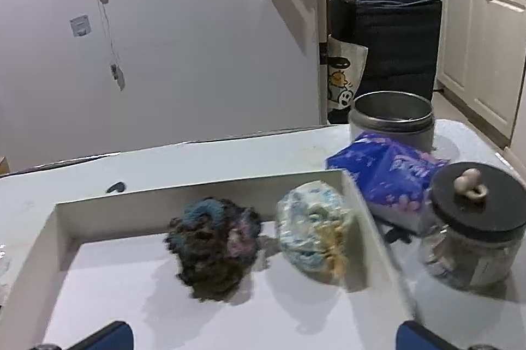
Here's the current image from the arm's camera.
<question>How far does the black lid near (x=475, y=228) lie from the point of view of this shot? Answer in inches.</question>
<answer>About 11.5in</answer>
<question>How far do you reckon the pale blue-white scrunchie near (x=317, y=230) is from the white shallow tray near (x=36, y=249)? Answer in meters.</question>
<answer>About 0.275m</answer>
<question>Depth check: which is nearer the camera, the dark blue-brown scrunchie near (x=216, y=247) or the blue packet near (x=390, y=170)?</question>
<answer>The dark blue-brown scrunchie</answer>
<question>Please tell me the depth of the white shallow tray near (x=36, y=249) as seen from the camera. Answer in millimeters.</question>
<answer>About 359mm</answer>
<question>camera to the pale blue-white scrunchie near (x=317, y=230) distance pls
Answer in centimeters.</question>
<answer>About 34.1cm</answer>
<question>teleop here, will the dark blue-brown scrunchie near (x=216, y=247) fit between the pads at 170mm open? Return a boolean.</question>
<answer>True</answer>
